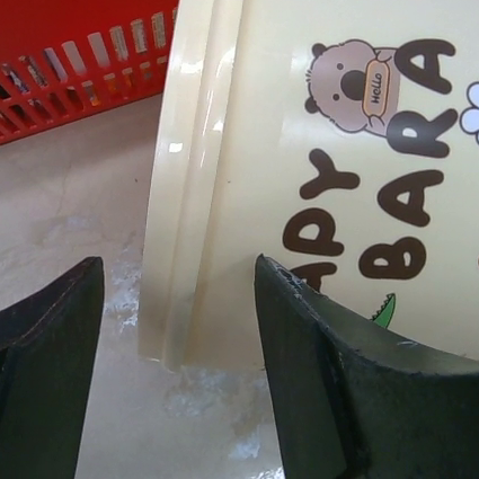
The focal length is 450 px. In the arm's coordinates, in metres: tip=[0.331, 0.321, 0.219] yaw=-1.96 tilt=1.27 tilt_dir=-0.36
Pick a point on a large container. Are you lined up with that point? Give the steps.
Large container: at (347, 130)
Spot straight below the gripper: (178, 268)
Gap right in the image ≈ 0.056 m
Gap up in the image ≈ 0.038 m
Image right, in the arm's axes = (cos(yaw), sin(yaw)) = (cos(-1.96), sin(-1.96)) = (-0.379, -0.925)
Image up, in the arm's axes = (-sin(yaw), cos(yaw)) = (0.925, -0.379)
Move = gap right · image right + gap up · image up = 0.056 · (-0.379, -0.925) + 0.038 · (0.925, -0.379) = (0.014, -0.066) m
Target = tip + move = (0.331, 0.321) + (0.014, -0.066) = (0.345, 0.255) m
Distance to move = √(0.014² + (-0.066)²) = 0.067 m
Lined up (within 0.02 m)? 0.067 ≥ 0.02, so no
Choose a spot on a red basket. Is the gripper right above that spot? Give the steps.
Red basket: at (11, 44)
Spot straight below the gripper: (178, 268)
Gap right in the image ≈ -0.109 m
Gap up in the image ≈ 0.162 m
Image right, in the arm's axes = (cos(yaw), sin(yaw)) = (cos(-1.96), sin(-1.96)) = (-0.379, -0.925)
Image up, in the arm's axes = (-sin(yaw), cos(yaw)) = (0.925, -0.379)
Move = gap right · image right + gap up · image up = -0.109 · (-0.379, -0.925) + 0.162 · (0.925, -0.379) = (0.191, 0.039) m
Target = tip + move = (0.331, 0.321) + (0.191, 0.039) = (0.522, 0.360) m
Distance to move = √(0.191² + 0.039²) = 0.195 m
Lined up (within 0.02 m)? 0.195 ≥ 0.02, so no
